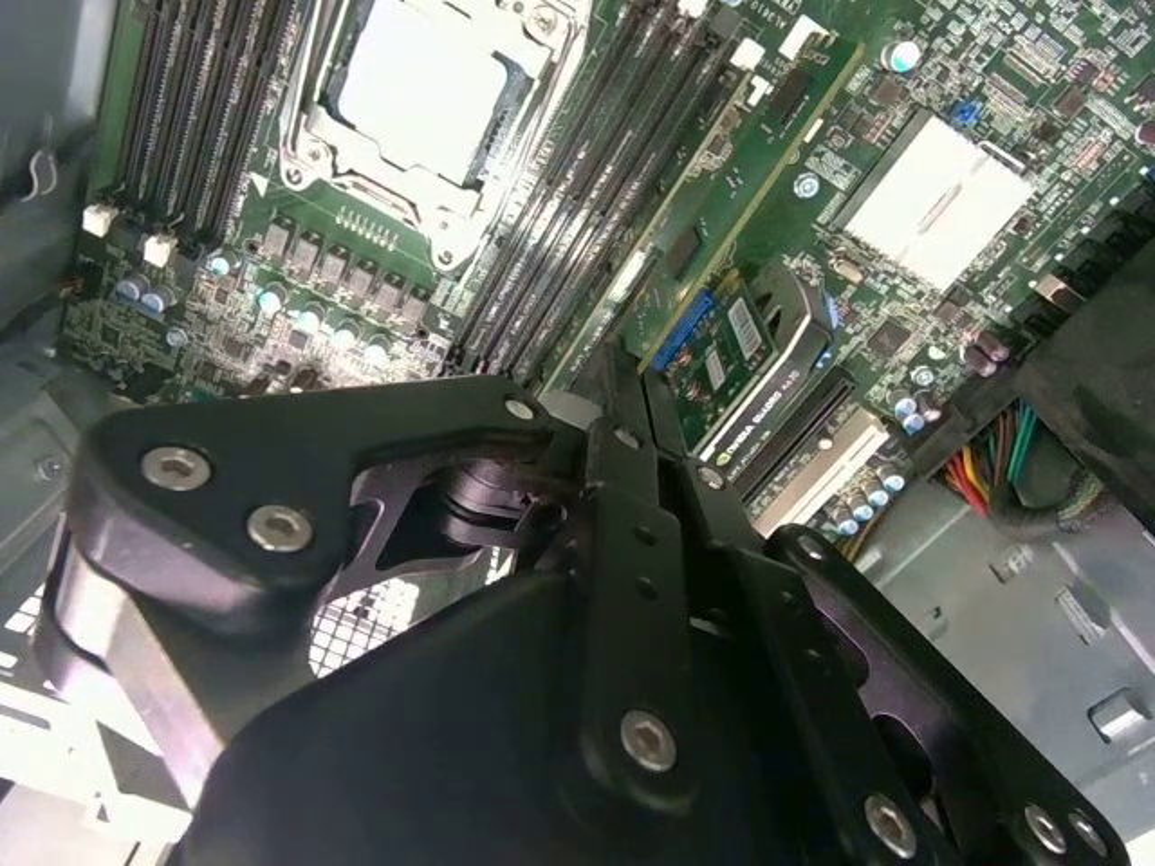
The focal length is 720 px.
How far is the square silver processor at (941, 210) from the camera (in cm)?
23.8
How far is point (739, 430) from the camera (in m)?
0.205
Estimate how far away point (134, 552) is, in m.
0.068
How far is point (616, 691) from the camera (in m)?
0.068
